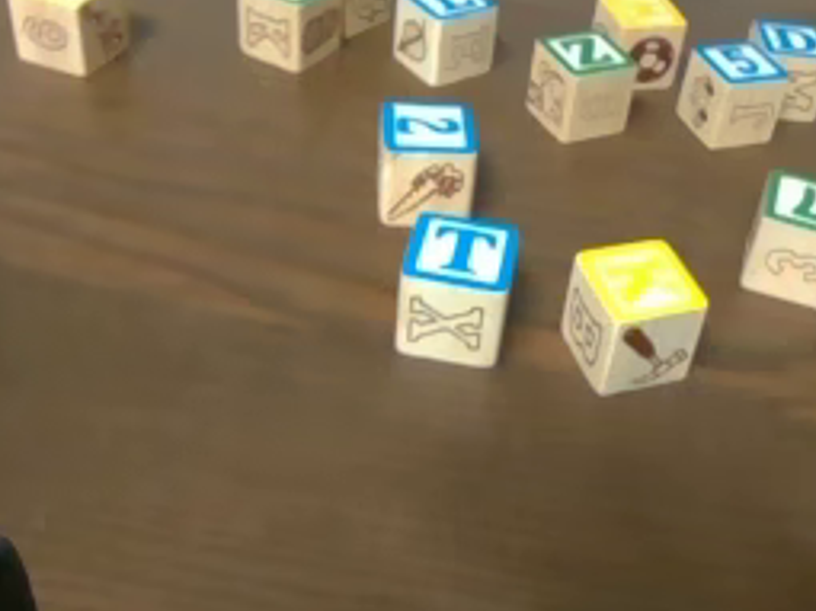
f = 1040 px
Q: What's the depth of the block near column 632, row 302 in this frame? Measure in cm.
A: approx. 28.4 centimeters
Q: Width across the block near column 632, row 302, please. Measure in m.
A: approx. 0.043 meters
